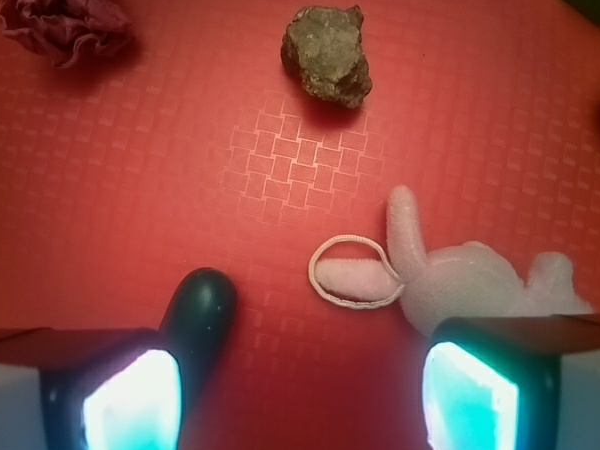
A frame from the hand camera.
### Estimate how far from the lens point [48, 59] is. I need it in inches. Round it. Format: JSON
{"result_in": 5}

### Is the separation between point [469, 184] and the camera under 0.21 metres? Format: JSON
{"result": true}

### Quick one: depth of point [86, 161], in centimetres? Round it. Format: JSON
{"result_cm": 13}

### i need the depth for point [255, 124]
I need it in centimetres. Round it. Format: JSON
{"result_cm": 13}

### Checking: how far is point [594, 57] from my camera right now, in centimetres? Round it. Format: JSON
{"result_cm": 14}

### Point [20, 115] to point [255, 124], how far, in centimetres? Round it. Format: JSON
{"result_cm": 11}

